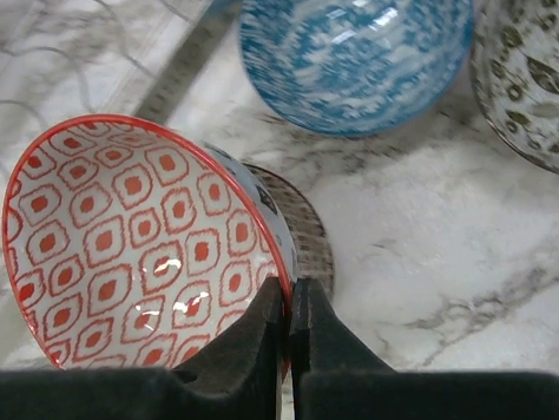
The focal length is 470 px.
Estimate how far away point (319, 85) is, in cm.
27.8
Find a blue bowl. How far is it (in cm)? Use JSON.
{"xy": [356, 28], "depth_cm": 27.8}
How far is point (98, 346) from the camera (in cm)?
17.0
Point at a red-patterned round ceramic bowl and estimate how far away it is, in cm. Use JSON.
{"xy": [144, 238], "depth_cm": 17.3}
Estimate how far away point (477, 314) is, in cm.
26.3
